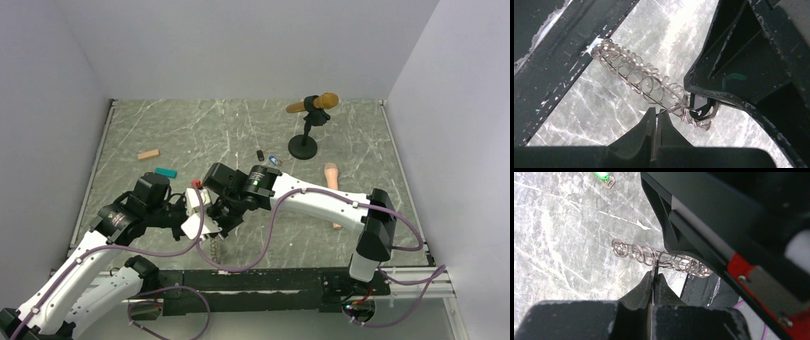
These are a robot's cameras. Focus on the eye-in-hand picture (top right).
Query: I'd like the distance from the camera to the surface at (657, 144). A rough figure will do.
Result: 0.08 m
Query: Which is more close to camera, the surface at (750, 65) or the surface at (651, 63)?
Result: the surface at (750, 65)
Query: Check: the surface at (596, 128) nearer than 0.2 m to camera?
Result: no
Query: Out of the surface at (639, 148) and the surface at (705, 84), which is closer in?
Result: the surface at (639, 148)
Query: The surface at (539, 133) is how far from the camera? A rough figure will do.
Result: 0.30 m
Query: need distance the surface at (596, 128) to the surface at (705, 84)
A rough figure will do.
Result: 0.24 m
